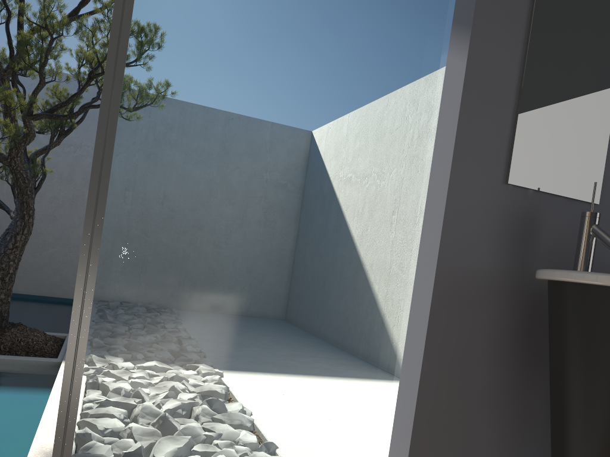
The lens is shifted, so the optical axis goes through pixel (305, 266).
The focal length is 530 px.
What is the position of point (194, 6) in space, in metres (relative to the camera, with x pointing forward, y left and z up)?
(1.29, 0.27, 0.64)

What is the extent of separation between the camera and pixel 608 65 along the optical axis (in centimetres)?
159

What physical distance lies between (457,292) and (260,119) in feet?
2.35

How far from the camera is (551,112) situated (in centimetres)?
153

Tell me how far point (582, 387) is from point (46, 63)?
308 centimetres

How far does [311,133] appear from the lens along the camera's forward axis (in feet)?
4.65

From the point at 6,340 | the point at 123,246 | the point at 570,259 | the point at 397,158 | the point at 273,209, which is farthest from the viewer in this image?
the point at 6,340

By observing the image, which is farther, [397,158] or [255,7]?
[397,158]

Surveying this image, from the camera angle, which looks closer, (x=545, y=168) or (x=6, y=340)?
(x=545, y=168)

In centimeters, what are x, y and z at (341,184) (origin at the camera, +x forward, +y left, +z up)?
(146, -10, 23)

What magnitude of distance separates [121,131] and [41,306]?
5.45 meters

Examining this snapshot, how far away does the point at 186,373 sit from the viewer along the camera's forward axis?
1.34 meters

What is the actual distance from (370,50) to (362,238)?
521 mm

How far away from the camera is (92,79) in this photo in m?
3.21

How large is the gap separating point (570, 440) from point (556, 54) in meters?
1.07

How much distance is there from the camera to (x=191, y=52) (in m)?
1.29

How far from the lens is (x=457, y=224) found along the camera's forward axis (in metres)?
1.46

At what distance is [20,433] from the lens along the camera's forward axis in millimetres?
2392

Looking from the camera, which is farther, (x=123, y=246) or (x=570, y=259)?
(x=570, y=259)

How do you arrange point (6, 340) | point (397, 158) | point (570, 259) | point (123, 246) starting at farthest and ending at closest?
point (6, 340), point (570, 259), point (397, 158), point (123, 246)

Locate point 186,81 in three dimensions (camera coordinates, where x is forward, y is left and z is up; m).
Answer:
(1.30, 0.29, 0.45)

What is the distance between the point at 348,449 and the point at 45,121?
3647 millimetres

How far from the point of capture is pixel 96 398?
127 cm
